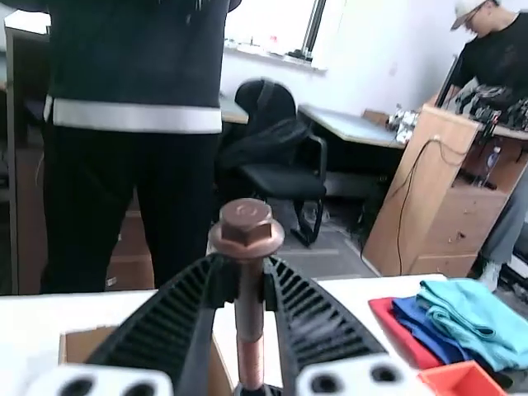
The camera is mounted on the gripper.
The box located at (x=77, y=346), compared to the copper-coloured hex-head bolt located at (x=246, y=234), appears on the left side in the image.
toward the box located at (x=77, y=346), the camera-relative depth direction for the copper-coloured hex-head bolt: farther
Sliding the box located at (x=77, y=346) over to the copper-coloured hex-head bolt would move it in the image in this vertical direction: up.
